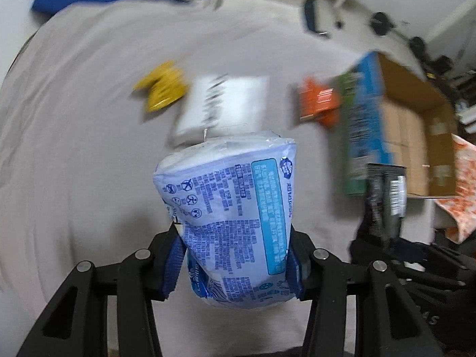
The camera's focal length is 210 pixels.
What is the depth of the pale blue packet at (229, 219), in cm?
9.4
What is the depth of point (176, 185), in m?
0.086
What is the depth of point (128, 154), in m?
0.317
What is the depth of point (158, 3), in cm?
38.2
